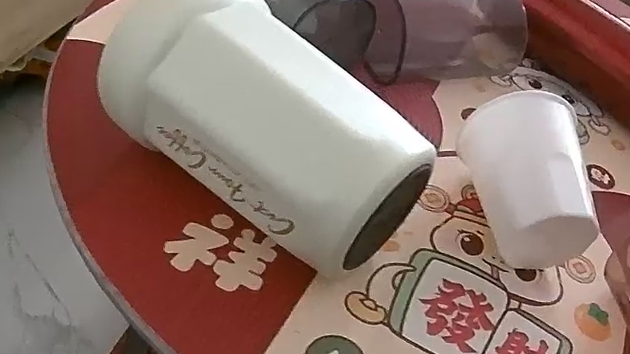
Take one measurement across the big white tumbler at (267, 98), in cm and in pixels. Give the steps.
True size ≈ 7.3 cm
Edges: (198, 181), (313, 46)
Size in the image = √((313 − 198)² + (181 − 46)²) = 177 px
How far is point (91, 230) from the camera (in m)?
0.26
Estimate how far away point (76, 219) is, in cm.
26.4
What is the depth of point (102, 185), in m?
0.28
